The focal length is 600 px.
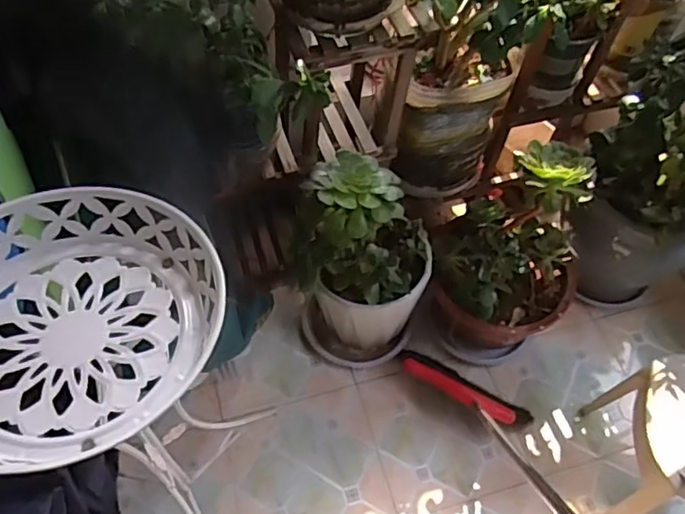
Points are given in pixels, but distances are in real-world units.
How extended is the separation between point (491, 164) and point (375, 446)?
0.673 metres

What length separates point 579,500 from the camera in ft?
3.928

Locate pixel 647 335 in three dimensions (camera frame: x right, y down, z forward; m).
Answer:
(0.721, 0.187, 1.401)

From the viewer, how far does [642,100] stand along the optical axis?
3.538ft

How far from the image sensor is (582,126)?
67.25 inches

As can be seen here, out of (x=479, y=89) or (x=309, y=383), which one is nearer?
(x=479, y=89)

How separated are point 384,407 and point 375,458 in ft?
0.356

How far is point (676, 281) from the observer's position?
57.07 inches

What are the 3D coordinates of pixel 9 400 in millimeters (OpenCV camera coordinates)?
(-323, 139, 592)

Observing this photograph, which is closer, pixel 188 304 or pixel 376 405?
pixel 188 304

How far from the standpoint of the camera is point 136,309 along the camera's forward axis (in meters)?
0.657

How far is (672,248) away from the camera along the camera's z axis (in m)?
1.258

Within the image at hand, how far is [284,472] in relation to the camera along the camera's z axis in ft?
4.006

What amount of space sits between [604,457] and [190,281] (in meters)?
0.991

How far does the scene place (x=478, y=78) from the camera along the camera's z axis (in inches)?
45.93

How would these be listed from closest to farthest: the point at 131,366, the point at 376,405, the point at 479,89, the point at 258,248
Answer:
the point at 131,366 → the point at 479,89 → the point at 376,405 → the point at 258,248

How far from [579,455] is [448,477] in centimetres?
28.0

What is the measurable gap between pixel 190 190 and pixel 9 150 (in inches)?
11.63

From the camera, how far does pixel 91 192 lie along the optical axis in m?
0.687

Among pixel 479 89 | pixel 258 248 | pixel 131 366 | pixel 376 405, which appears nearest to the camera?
pixel 131 366

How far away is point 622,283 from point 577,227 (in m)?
0.211

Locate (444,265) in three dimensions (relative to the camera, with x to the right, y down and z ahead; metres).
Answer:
(0.211, 0.017, 1.243)

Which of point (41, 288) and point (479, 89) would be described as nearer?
point (41, 288)
